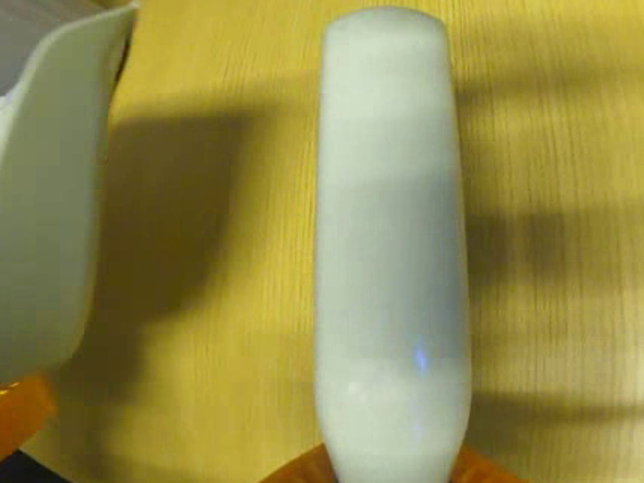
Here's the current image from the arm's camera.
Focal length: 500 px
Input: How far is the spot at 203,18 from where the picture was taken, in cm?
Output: Somewhere near 30.2 centimeters.
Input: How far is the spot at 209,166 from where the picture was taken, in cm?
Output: Somewhere near 26.1 centimeters.
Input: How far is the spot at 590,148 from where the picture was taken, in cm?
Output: Somewhere near 16.7 centimeters.
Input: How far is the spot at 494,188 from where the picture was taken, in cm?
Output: Somewhere near 18.3 centimeters.
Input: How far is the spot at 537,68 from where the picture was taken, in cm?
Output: Somewhere near 18.4 centimeters.
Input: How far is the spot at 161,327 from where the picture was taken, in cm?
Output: Somewhere near 25.5 centimeters.
